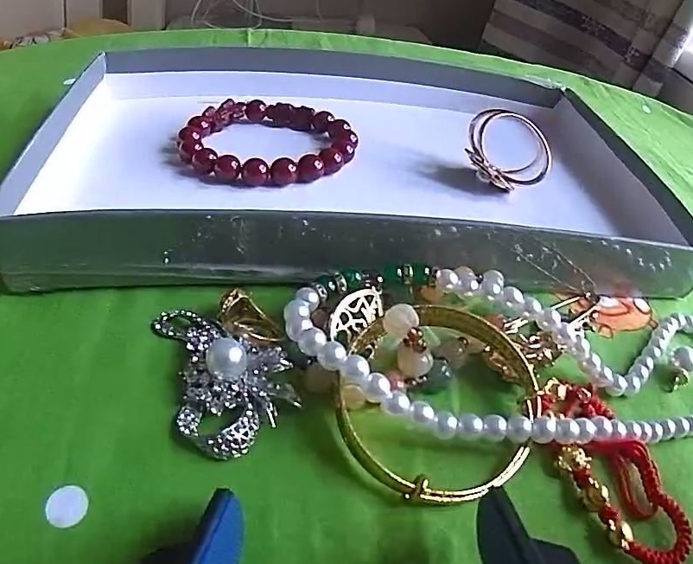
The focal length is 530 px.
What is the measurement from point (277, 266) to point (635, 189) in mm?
200

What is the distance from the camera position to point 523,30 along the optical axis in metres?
0.788

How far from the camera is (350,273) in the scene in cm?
17.4

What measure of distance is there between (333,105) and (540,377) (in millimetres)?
197

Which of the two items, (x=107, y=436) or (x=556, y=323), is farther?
(x=556, y=323)

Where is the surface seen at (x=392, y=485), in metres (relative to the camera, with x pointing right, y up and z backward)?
(0.012, -0.052, -0.129)

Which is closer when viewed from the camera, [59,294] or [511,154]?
[59,294]

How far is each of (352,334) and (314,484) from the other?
0.044 meters

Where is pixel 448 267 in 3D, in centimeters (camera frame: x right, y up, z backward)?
(3.6, 0.5, -18.7)

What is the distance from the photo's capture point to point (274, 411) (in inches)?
5.57

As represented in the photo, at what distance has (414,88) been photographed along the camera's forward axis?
31.0 cm

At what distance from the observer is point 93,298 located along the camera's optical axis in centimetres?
16.8

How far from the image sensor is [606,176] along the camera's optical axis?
276 mm

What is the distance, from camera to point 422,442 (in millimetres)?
144

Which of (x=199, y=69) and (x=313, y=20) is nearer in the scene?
(x=199, y=69)

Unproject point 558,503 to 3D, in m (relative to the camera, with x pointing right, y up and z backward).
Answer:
(0.061, -0.062, -0.135)

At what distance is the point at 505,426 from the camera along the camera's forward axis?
0.140 m

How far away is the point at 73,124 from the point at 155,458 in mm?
179

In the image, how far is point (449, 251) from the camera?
0.594 feet

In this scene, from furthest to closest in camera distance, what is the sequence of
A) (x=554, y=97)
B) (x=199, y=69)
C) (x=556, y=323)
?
1. (x=554, y=97)
2. (x=199, y=69)
3. (x=556, y=323)

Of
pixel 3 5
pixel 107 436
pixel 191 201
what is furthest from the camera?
pixel 3 5

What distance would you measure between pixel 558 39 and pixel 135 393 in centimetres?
86.6
